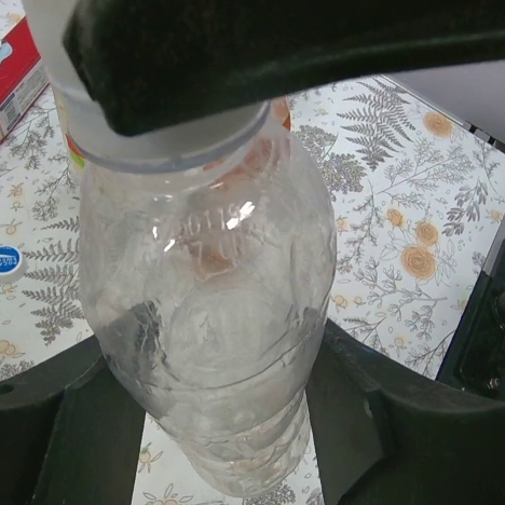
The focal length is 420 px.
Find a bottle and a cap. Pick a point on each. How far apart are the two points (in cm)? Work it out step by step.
Bottle: pixel (207, 267), depth ≈ 7.3 cm
Cap: pixel (8, 264), depth ≈ 35.6 cm
Gap in the image plane ≈ 18.5 cm
Depth gap = 35.6 - 7.3 = 28.3 cm
Total distance = √(gap in the image plane² + depth gap²) = √(18.5² + 28.3²) = 33.8 cm
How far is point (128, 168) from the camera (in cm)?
6.5
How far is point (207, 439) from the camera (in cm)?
10.3
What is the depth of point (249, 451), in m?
0.116
